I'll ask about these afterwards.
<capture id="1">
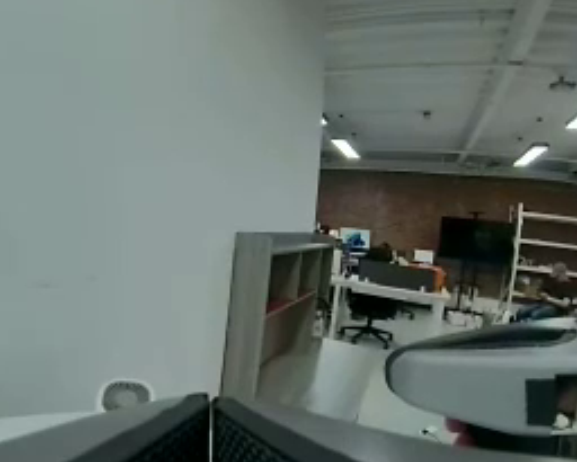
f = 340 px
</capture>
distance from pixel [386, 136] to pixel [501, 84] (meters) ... 2.5
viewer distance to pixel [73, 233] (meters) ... 0.6
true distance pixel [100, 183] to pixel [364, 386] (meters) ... 1.4
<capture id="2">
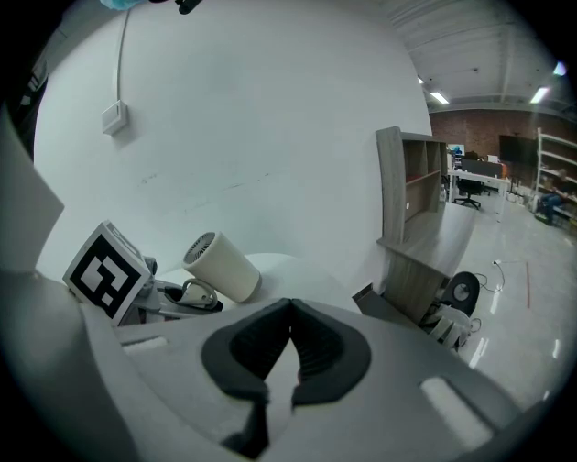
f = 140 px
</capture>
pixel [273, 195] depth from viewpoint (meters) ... 0.5
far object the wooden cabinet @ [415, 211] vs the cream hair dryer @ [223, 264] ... wooden cabinet
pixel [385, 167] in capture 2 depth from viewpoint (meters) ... 0.6
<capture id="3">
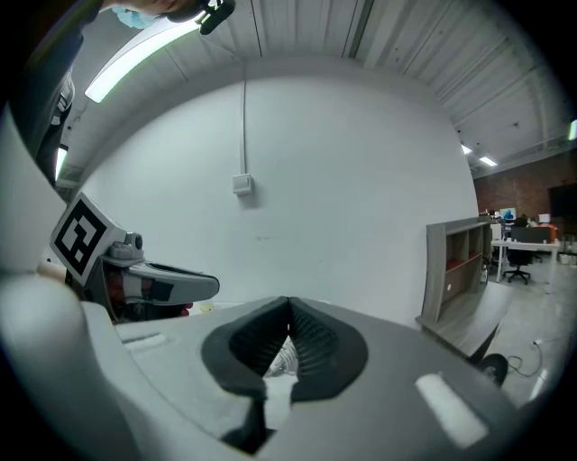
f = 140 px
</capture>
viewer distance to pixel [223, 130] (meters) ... 0.7
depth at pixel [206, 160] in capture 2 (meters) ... 0.4
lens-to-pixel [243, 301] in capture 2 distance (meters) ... 0.2
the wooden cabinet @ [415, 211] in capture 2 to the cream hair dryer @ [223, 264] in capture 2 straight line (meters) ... 1.3
